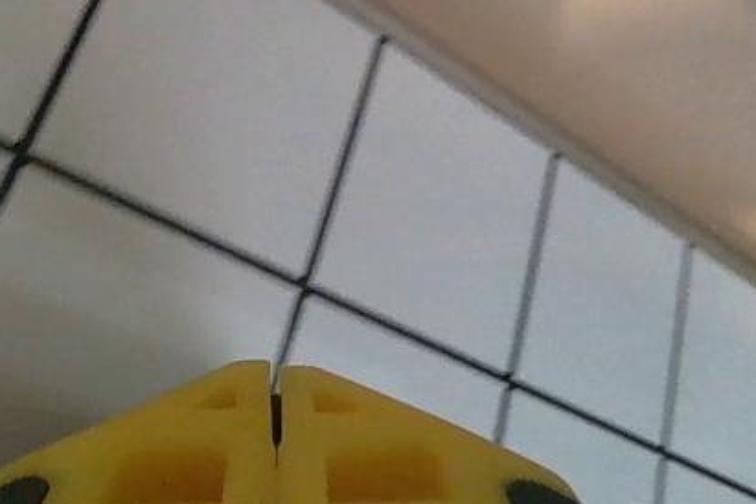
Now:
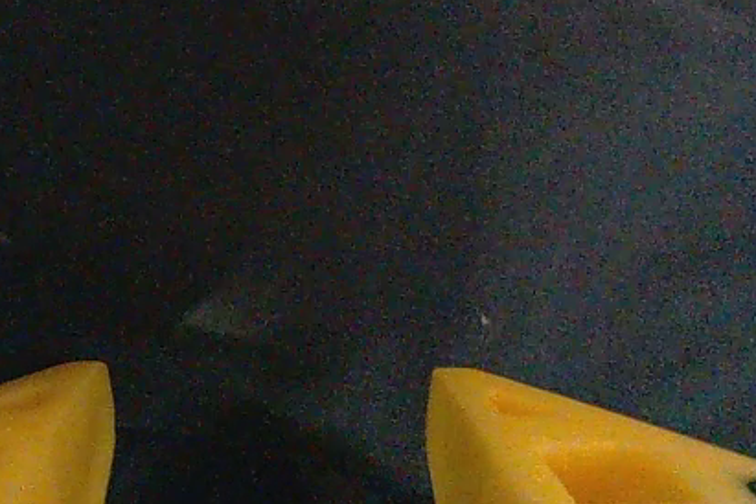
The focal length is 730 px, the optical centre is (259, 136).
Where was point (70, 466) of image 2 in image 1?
on the gripper
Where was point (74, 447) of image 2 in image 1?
on the gripper
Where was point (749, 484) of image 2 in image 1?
on the gripper
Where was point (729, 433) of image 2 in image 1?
out of view
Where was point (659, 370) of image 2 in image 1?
out of view
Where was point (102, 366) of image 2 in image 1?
on the gripper
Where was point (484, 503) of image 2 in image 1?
on the gripper
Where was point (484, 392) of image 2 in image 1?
on the gripper
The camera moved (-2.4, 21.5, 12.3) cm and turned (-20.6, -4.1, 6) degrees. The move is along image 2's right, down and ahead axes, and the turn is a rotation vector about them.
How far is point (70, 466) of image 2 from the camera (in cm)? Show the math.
Same point in image 1: it moves with the camera, so can't triangulate
Depth ≈ 7.6 cm
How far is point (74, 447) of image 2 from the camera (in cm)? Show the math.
Same point in image 1: it moves with the camera, so can't triangulate
Depth ≈ 7.7 cm
